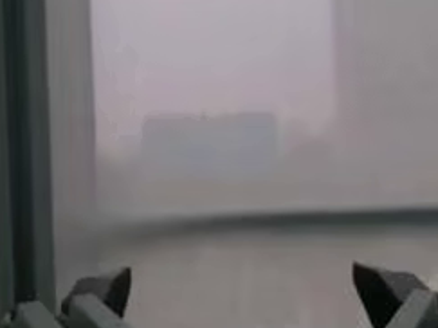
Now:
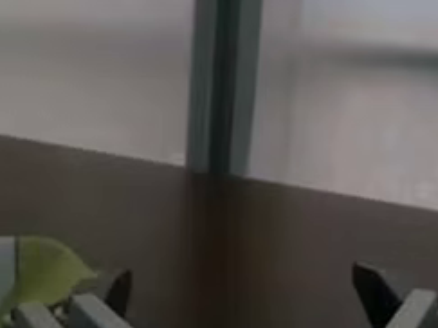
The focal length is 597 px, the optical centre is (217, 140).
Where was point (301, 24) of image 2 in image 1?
[89, 206]
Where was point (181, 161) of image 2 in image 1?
out of view
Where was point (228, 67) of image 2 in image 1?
[27, 253]
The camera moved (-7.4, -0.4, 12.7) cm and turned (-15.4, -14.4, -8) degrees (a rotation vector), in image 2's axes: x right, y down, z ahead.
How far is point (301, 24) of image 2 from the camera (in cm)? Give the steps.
Match in image 1: (89, 206)
Lens distortion: small
With the camera's turn undone = (89, 206) rotated by (15.4, 14.4, 8) degrees = (244, 37)
Parallax in x = 244 − 301 = -57 px
Pixels from centre = 244 − 217 = 27 px
Depth = (focal length × move right − pixels from centre × move ahead) / parallax = (597 × (-7.4) − 27 × 12.7) / (-57) = (-4417.8 − 342.9) / (-57) = -4760.7 / (-57) = 83.5 cm
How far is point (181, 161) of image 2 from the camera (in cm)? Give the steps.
Match in image 1: out of view, so can't triangulate
Depth ≈ 92.2 cm
